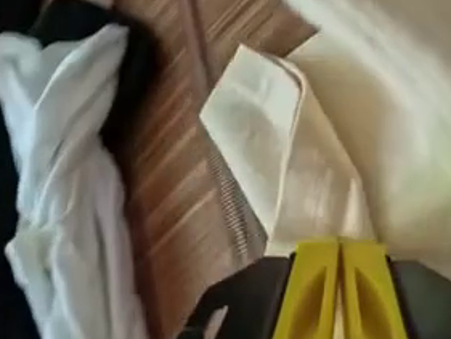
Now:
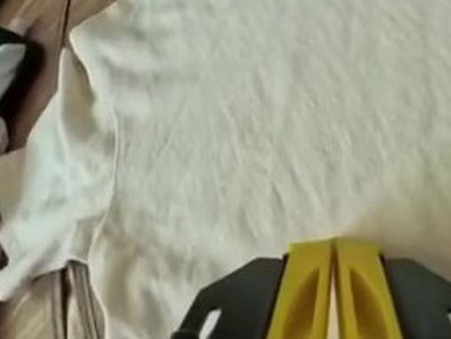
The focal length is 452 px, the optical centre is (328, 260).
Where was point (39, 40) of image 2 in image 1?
[143, 18]
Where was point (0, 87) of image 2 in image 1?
[99, 109]
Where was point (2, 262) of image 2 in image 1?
out of view
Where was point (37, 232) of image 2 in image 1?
out of view
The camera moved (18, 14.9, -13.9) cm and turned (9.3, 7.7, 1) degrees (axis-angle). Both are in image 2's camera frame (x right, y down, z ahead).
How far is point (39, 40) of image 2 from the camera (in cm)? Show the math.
Same point in image 1: (143, 18)
Lens distortion: too large to triangulate
Depth: about 54.3 cm
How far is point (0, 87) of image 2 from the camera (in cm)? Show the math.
Same point in image 1: (99, 109)
Lens distortion: too large to triangulate
Depth: about 46.2 cm
